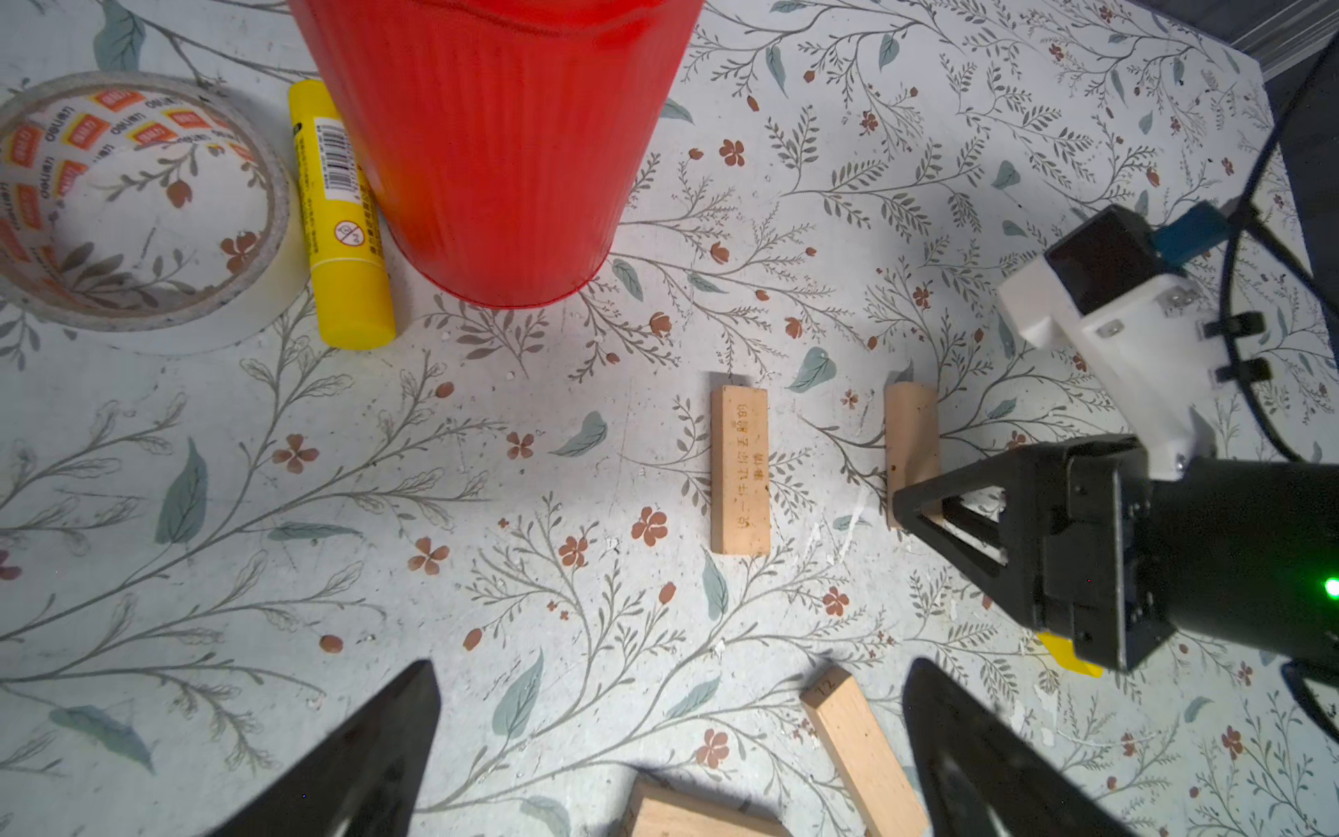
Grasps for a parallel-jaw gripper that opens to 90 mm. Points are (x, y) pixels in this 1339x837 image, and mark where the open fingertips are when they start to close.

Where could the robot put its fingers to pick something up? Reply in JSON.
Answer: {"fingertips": [[690, 468], [777, 472]]}

